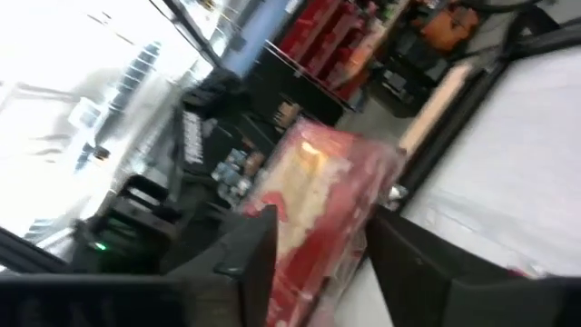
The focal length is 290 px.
delta to the bag near (318, 177) (gripper frame) (cm; count right and up and forward as positive)	+0.0, +1.0, +1.3
